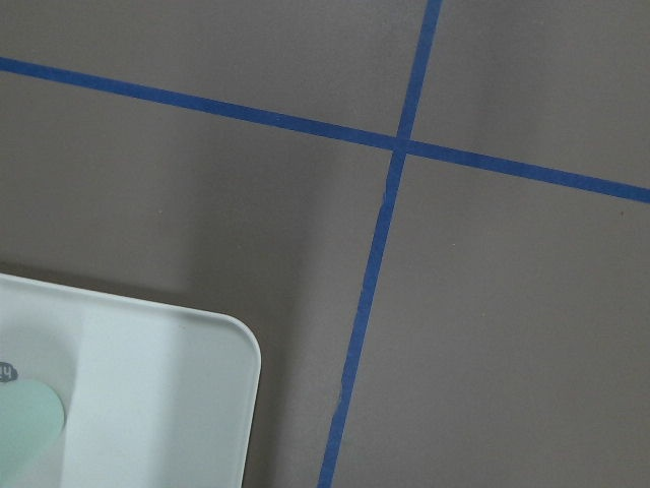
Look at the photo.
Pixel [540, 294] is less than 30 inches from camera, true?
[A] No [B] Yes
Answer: [B]
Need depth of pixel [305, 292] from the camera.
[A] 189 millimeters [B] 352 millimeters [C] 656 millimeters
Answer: [B]
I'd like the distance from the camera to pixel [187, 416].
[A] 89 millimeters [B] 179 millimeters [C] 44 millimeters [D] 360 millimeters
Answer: [D]
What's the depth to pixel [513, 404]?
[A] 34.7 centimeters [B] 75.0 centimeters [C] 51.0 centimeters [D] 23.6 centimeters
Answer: [A]
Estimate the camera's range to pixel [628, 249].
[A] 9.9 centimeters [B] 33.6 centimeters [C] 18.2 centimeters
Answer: [B]
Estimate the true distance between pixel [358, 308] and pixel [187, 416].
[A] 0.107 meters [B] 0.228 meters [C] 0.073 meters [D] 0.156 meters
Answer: [D]
